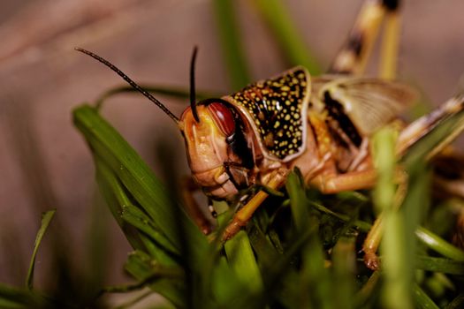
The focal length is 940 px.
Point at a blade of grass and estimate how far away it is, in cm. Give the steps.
Position in the image: (139, 181)
Edge pixels: (77, 109), (201, 264)
Size in the image = √((201 - 77)² + (264 - 109)²) = 198 px
True size ≈ 1.8 cm
Distance from the camera = focal length × true size / size in the image = 940 × 1.8 / 198 = 8.5 cm
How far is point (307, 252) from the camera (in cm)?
7.8
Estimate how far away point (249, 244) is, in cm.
8.4
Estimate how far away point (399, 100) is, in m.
0.115
